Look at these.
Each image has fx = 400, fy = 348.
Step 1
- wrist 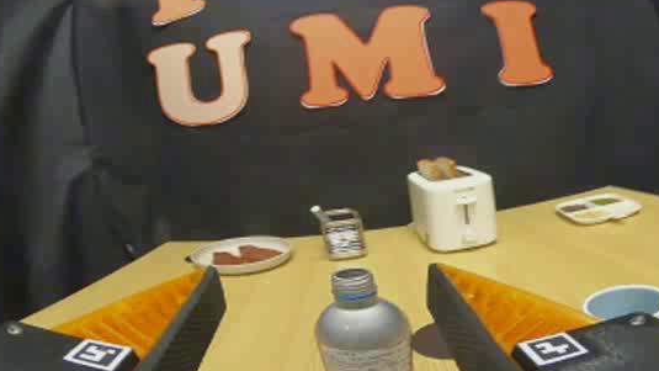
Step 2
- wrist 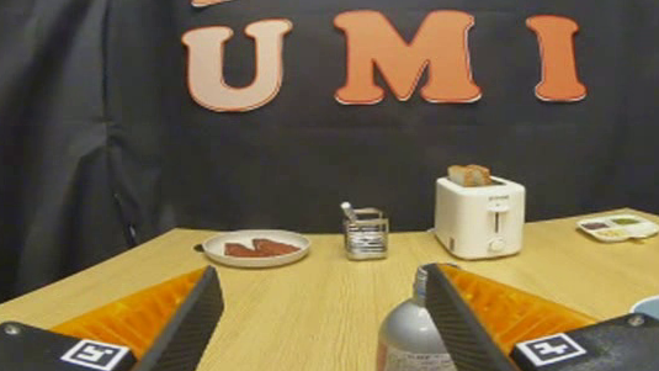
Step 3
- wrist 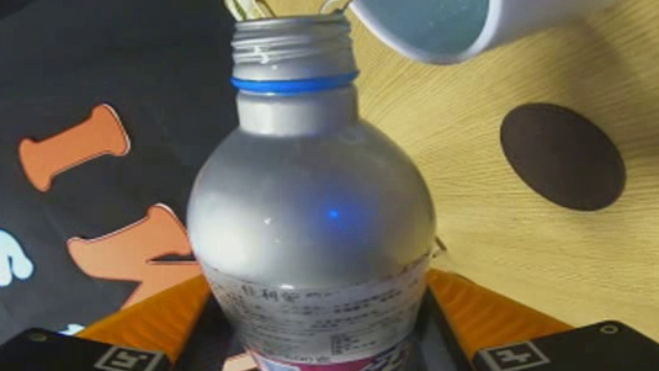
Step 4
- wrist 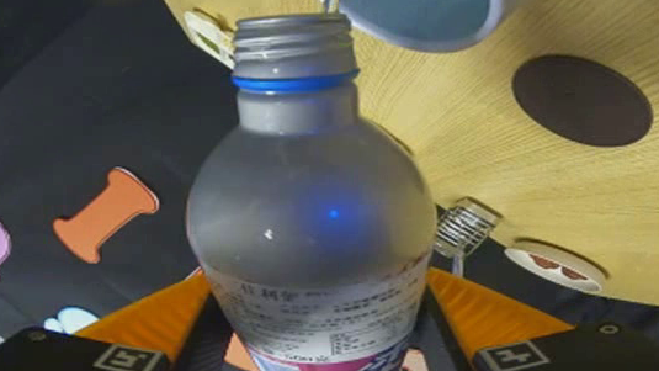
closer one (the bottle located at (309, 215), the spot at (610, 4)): The bottle located at (309, 215)
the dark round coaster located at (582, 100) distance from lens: 20.0 cm
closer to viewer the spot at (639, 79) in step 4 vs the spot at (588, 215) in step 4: The spot at (639, 79) in step 4
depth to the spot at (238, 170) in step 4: 8.8 cm
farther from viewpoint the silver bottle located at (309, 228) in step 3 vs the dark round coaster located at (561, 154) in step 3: The dark round coaster
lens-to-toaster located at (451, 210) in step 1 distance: 66.0 cm
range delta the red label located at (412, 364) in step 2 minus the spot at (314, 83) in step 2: -65.7 cm
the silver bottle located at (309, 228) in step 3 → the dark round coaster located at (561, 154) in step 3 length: 18.7 cm
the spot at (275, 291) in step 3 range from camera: 8.5 cm
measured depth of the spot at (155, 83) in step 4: 77.4 cm
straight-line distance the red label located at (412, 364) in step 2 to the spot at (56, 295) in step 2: 54.5 cm
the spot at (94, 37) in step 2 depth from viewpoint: 87.4 cm
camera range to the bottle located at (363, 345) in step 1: 25.3 cm
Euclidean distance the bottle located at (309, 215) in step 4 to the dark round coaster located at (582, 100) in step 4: 20.3 cm
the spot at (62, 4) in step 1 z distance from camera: 88.7 cm
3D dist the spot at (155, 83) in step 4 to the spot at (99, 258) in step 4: 44.9 cm
